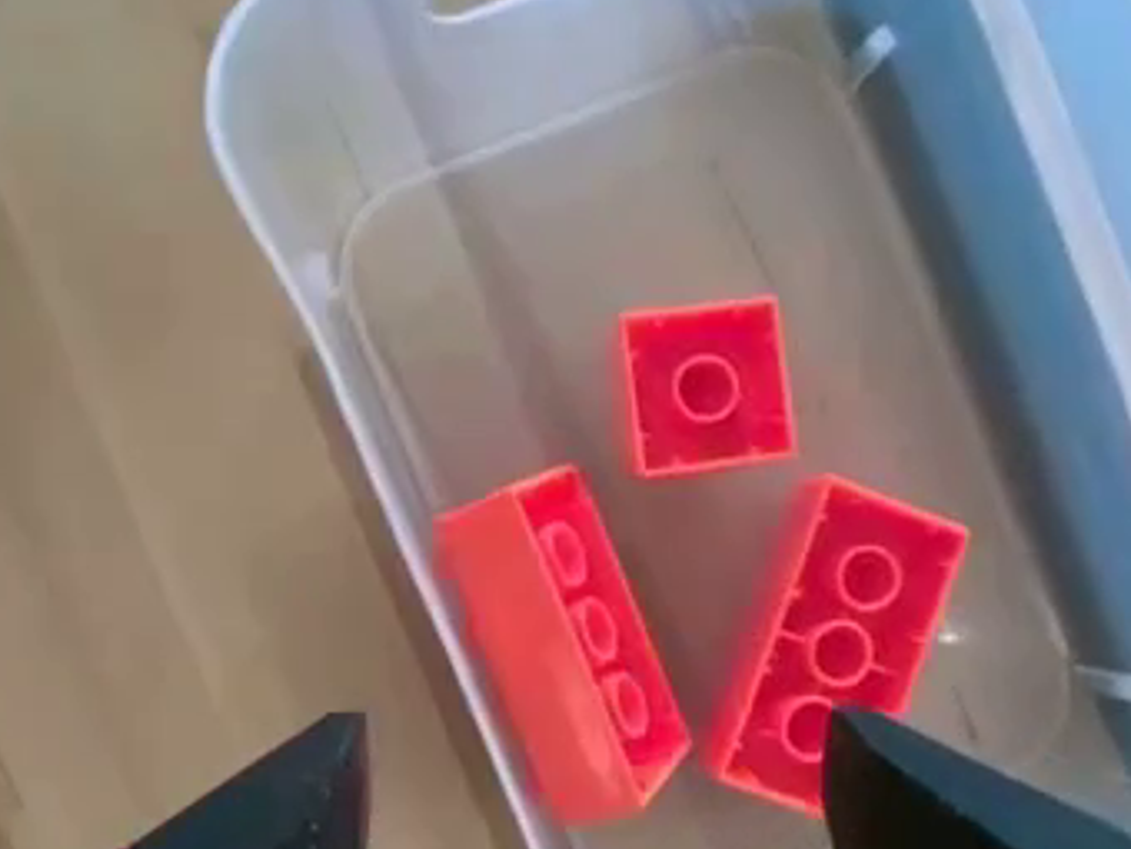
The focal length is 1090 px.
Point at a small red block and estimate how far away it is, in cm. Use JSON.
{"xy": [866, 567], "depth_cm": 22.2}
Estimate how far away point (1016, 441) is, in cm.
24.5
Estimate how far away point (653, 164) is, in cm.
23.8
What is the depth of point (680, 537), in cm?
24.2
